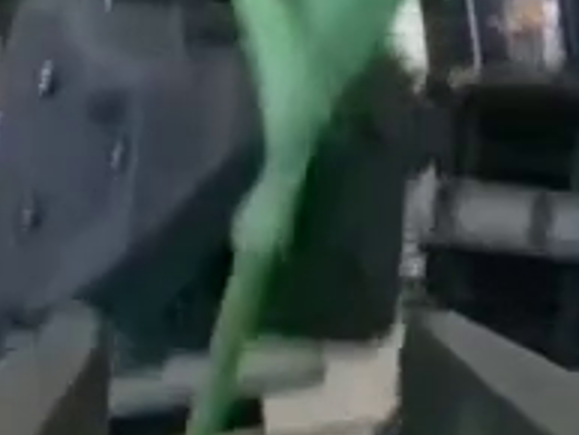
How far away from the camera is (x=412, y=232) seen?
19.7 centimetres

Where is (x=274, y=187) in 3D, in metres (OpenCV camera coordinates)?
(-0.002, -0.004, 0.120)

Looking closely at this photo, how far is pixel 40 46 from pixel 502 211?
0.10 m

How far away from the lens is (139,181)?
5.14 inches

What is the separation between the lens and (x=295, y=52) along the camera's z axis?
117 mm

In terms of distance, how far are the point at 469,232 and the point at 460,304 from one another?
0.058ft

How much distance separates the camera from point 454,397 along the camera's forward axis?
0.09 m

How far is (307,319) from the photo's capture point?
0.552ft

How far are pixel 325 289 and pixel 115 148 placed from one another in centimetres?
4.9

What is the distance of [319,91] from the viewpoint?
0.12 meters

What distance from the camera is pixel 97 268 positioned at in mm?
138

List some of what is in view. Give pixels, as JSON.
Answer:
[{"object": "stem", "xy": [226, 334]}]

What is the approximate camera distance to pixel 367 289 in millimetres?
174

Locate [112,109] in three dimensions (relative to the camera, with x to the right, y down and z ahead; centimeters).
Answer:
(-2.6, -1.6, 14.0)
